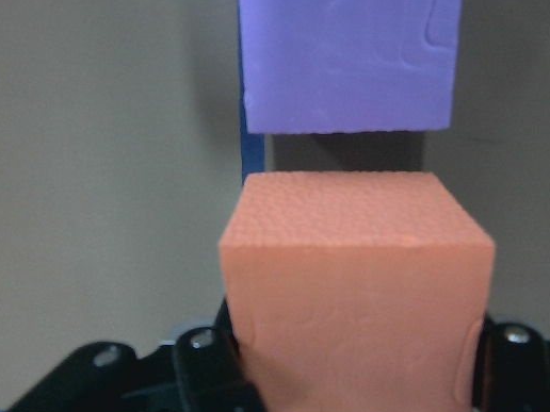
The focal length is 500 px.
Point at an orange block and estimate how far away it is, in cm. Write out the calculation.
Location: (357, 272)
Endpoints: (227, 298), (486, 298)
Size in pixels = 486 - 227 = 259 px
True size ~ 5.6 cm
Distance from the camera = focal length * true size / size in pixels = 500 * 5.6 / 259 = 10.8 cm
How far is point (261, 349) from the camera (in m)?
0.10
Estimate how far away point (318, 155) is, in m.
0.21
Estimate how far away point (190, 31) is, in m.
0.20
